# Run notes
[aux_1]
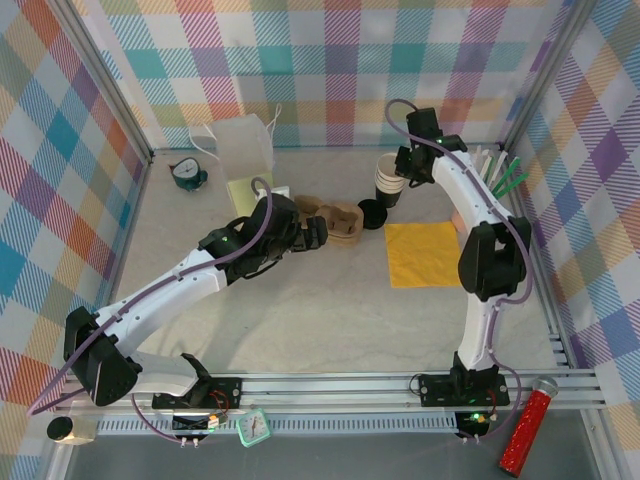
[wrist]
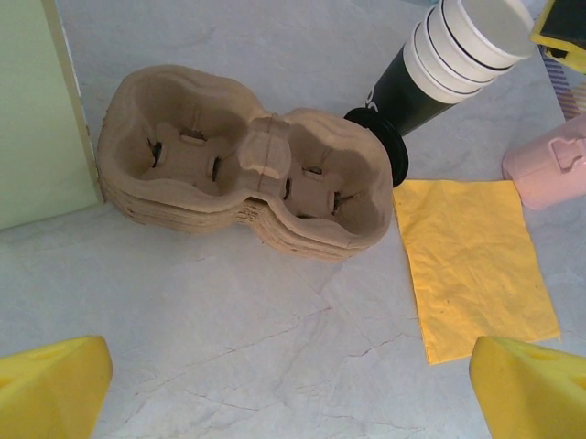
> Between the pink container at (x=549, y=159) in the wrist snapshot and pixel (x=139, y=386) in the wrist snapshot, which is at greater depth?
The pink container at (x=549, y=159) in the wrist snapshot.
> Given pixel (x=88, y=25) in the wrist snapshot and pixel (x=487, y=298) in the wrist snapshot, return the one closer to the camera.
Pixel (x=88, y=25) in the wrist snapshot.
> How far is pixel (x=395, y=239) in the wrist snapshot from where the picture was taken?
Roughly 0.387 m.
